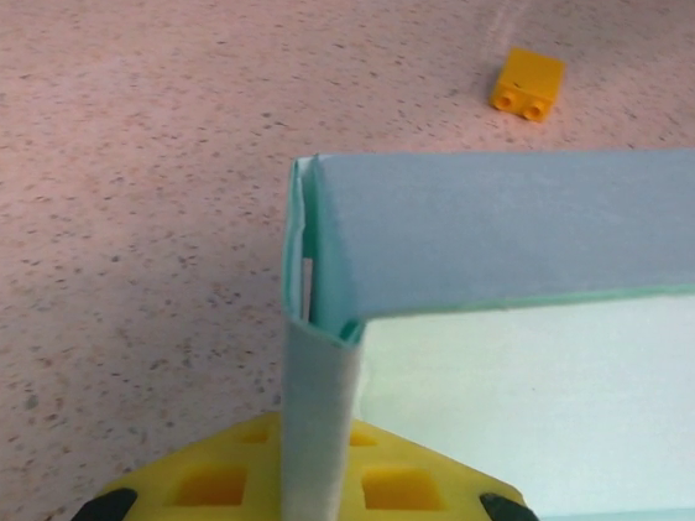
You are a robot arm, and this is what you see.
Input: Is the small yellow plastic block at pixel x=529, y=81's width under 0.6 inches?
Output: no
